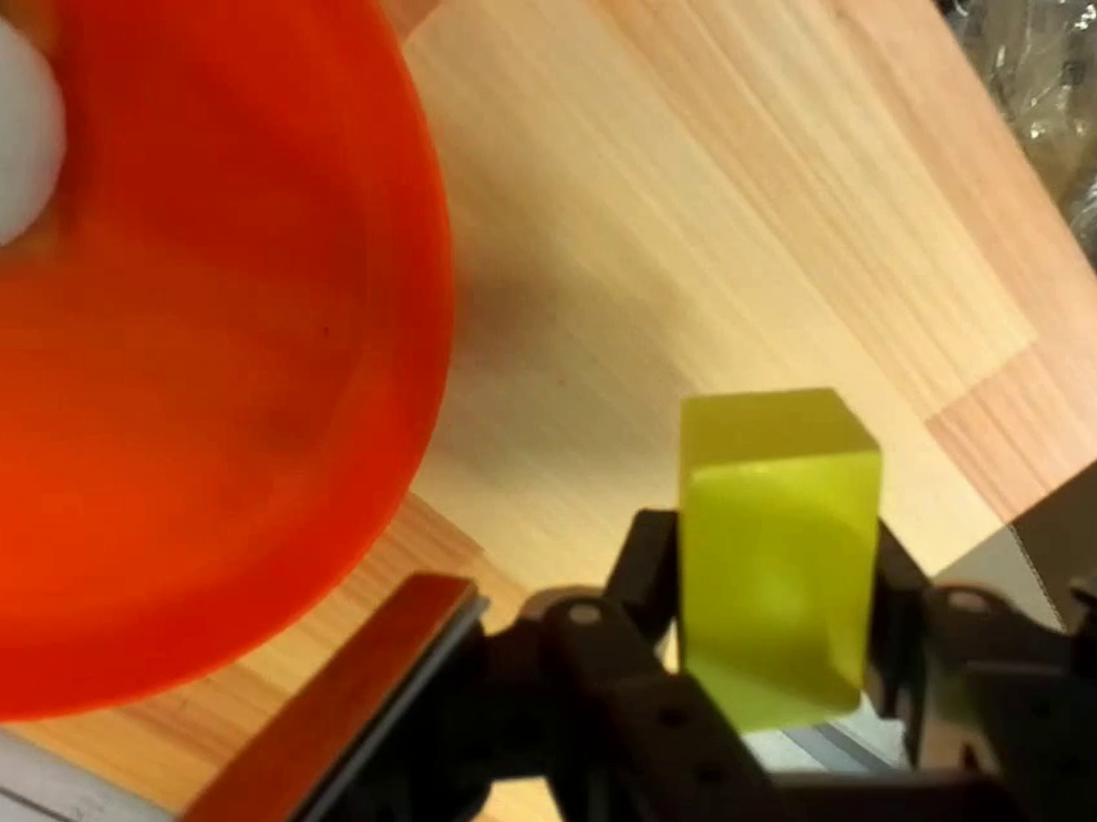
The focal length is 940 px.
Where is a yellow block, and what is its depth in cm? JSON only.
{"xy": [789, 554], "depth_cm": 13.6}
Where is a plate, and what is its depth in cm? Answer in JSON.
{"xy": [201, 425], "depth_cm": 18.6}
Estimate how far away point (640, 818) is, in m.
0.088
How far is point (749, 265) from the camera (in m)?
0.194
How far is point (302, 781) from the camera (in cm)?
9.0
